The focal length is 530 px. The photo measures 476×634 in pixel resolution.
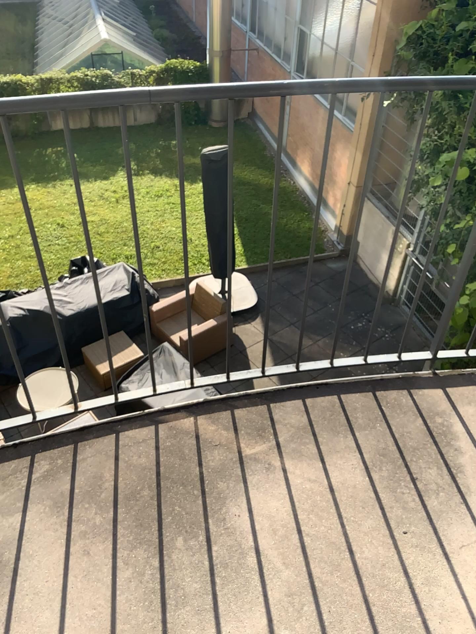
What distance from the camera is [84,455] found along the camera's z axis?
1634 mm

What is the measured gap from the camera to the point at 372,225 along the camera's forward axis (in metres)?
1.57

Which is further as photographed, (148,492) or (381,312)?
(381,312)

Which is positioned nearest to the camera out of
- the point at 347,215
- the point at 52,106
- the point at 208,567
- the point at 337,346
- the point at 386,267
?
the point at 52,106

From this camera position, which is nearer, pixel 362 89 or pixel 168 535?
pixel 362 89

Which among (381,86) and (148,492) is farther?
(148,492)

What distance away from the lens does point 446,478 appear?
1.62m

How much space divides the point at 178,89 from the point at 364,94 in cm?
46

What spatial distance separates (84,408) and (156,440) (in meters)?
0.27

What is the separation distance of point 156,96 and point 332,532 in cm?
122

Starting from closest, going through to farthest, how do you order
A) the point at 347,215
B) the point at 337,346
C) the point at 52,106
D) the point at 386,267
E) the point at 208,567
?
1. the point at 52,106
2. the point at 208,567
3. the point at 347,215
4. the point at 386,267
5. the point at 337,346

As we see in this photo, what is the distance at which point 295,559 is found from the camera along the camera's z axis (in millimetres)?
1413

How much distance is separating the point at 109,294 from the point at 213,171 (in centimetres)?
46

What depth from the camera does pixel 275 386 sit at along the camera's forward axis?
186cm

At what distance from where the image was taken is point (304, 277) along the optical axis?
5.55 feet

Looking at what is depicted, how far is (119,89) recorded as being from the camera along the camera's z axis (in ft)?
3.92

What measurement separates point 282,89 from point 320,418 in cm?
104

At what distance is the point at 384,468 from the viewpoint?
5.38ft

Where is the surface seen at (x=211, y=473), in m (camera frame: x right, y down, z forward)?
(-0.09, 0.48, 1.60)

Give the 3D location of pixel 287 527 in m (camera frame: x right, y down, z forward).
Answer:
(0.14, 0.59, 1.48)

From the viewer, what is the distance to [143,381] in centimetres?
179

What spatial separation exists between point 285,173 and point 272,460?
2.83 ft

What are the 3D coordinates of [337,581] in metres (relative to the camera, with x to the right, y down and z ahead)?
(0.25, 0.69, 1.38)
